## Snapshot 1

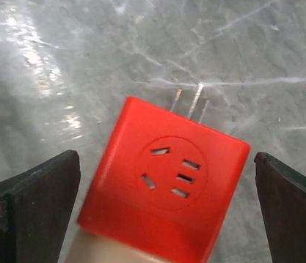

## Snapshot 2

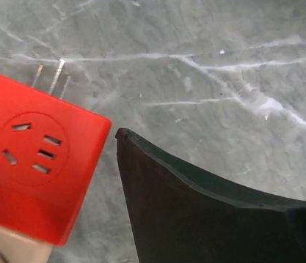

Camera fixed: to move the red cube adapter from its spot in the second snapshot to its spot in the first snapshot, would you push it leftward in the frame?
No.
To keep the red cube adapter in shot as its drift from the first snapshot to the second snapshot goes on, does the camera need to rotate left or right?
Left.
